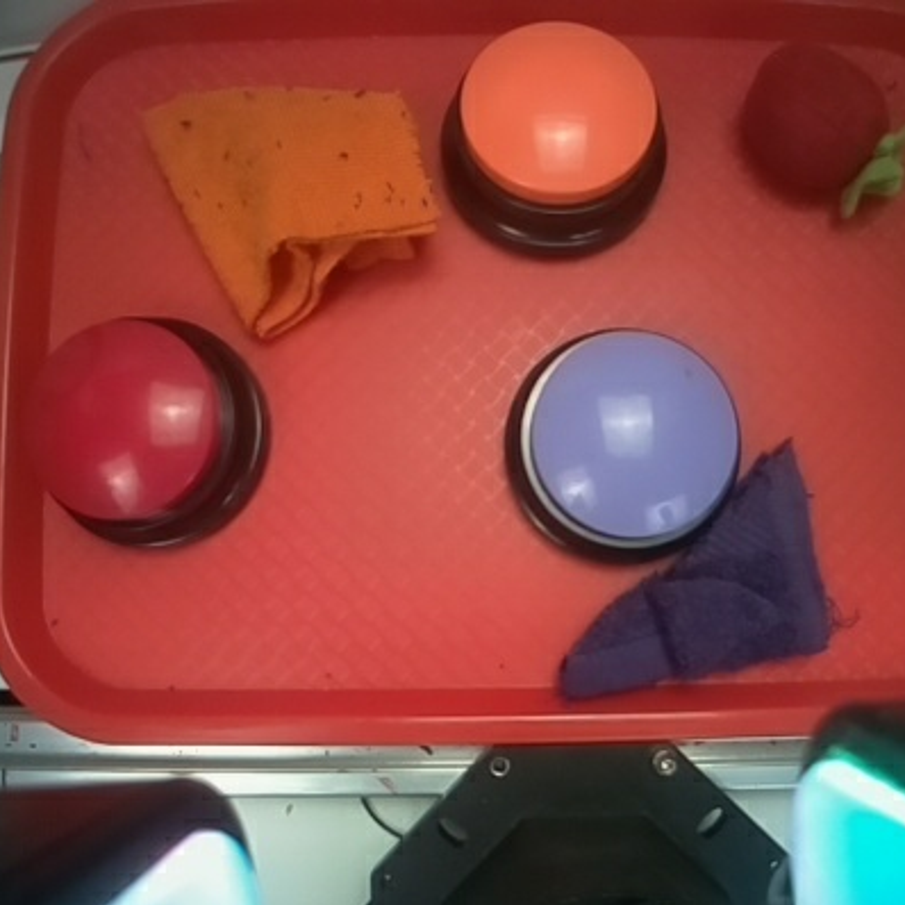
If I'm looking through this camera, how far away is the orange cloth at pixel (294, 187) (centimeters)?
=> The orange cloth at pixel (294, 187) sits about 26 cm away.
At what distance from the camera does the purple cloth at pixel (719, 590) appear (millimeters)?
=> Roughly 273 mm from the viewpoint.
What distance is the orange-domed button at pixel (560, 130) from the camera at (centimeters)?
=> Around 28 cm.
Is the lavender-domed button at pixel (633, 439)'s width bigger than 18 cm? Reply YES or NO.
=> NO
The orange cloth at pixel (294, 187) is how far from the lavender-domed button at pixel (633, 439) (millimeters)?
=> Around 151 mm.
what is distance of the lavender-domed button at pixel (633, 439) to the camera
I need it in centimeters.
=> Its depth is about 27 cm.
